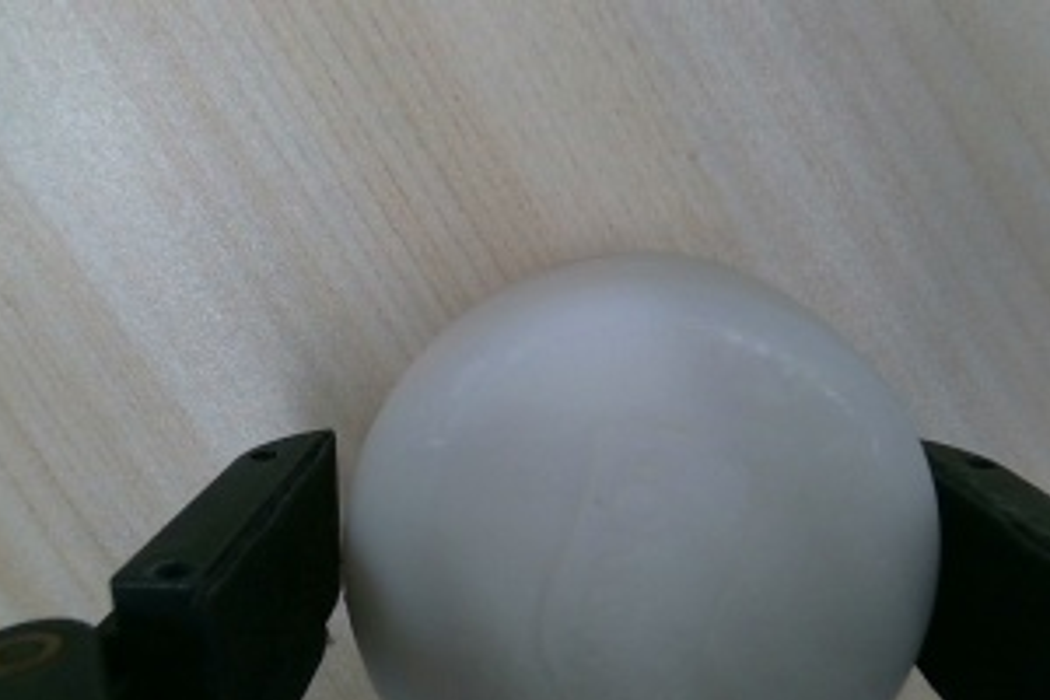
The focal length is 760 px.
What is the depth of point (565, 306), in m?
0.070
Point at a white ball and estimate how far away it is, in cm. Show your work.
Location: (642, 523)
Edges: (351, 546), (936, 546)
Apparent size = 936 − 351 = 585 px
True size ≈ 5.8 cm
Distance = focal length × true size ÷ apparent size = 760 × 5.8 ÷ 585 = 7.5 cm
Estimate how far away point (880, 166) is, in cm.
10.4
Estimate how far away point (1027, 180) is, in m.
0.105
